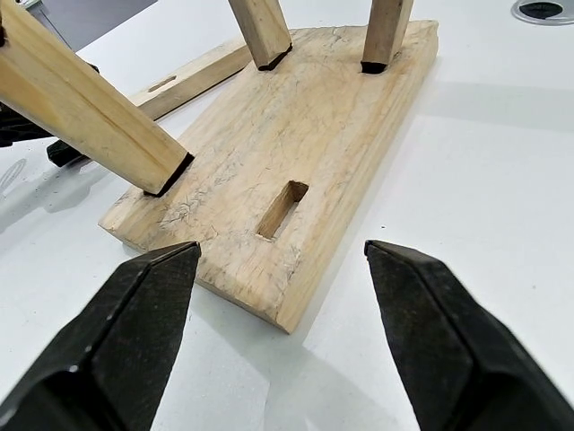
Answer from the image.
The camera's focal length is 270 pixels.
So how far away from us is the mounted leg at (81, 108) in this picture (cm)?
Roughly 13.2 centimetres
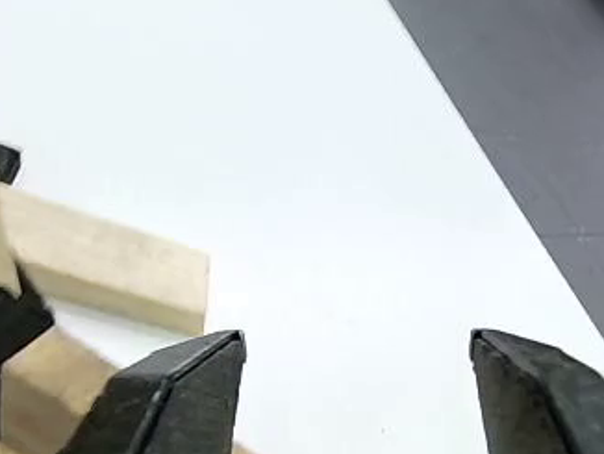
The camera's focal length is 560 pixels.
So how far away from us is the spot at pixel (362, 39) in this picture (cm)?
Roughly 48.2 centimetres
